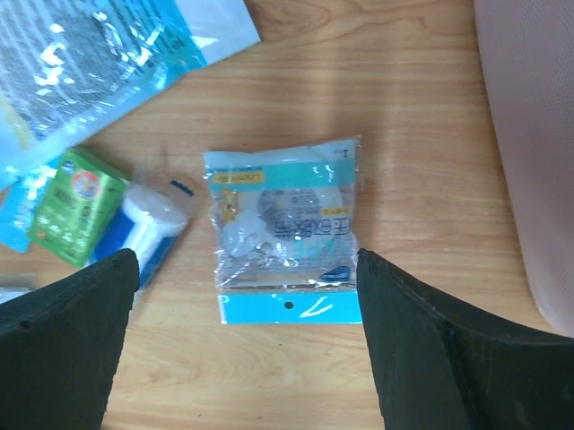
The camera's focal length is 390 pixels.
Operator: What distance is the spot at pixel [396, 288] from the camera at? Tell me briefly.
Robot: The estimated depth of the spot at pixel [396, 288] from the camera is 0.104 m.
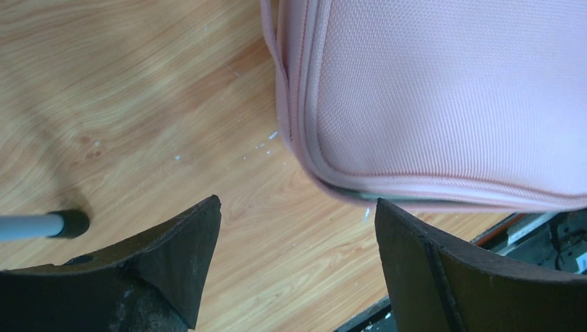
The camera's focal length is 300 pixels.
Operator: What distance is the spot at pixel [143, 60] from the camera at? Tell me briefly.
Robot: The estimated depth of the spot at pixel [143, 60] from the camera is 0.187 m.
